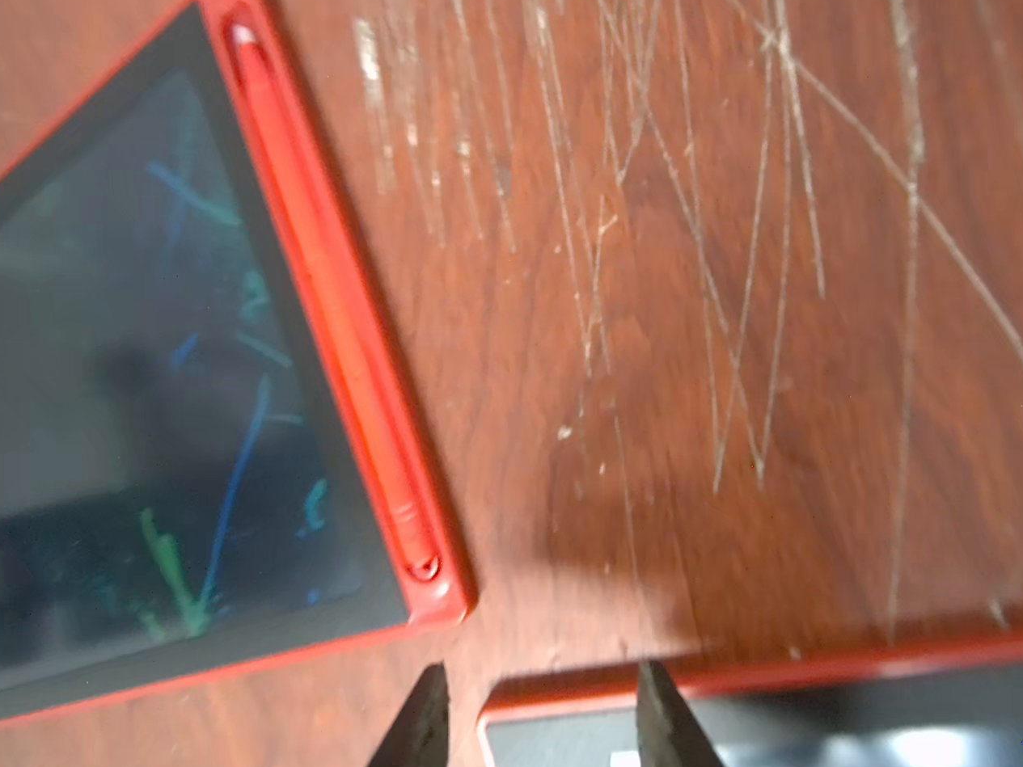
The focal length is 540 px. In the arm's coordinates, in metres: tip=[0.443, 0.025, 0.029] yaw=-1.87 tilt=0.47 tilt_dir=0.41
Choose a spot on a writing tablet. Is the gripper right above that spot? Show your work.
Writing tablet: pixel (123, 381)
Going straight down, the gripper lands at: (578, 653)
Gap right in the image ~ -0.124 m
Gap up in the image ~ 0.048 m
Image right, in the arm's axes = (cos(yaw), sin(yaw)) = (cos(-1.87), sin(-1.87)) = (-0.295, -0.956)
Image up, in the arm's axes = (-sin(yaw), cos(yaw)) = (0.956, -0.295)
Move = gap right * image right + gap up * image up = -0.124 * (-0.295, -0.956) + 0.048 * (0.956, -0.295) = (0.082, 0.104) m
Target = tip + move = (0.443, 0.025) + (0.082, 0.104) = (0.525, 0.129) m
Length of the move = sqrt(0.082**2 + 0.104**2) = 0.132 m
Lined up (within 0.02 m)? 0.132 >= 0.02, so no
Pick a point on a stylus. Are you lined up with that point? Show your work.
Stylus: pixel (268, 115)
Going straight down, the gripper lands at: (578, 653)
Gap right in the image ~ -0.068 m
Gap up in the image ~ 0.102 m
Image right, in the arm's axes = (cos(yaw), sin(yaw)) = (cos(-1.87), sin(-1.87)) = (-0.295, -0.956)
Image up, in the arm's axes = (-sin(yaw), cos(yaw)) = (0.956, -0.295)
Move = gap right * image right + gap up * image up = -0.068 * (-0.295, -0.956) + 0.102 * (0.956, -0.295) = (0.118, 0.035) m
Target = tip + move = (0.443, 0.025) + (0.118, 0.035) = (0.561, 0.060) m
Length of the move = sqrt(0.118**2 + 0.035**2) = 0.123 m
Lined up (within 0.02 m)? 0.123 >= 0.02, so no
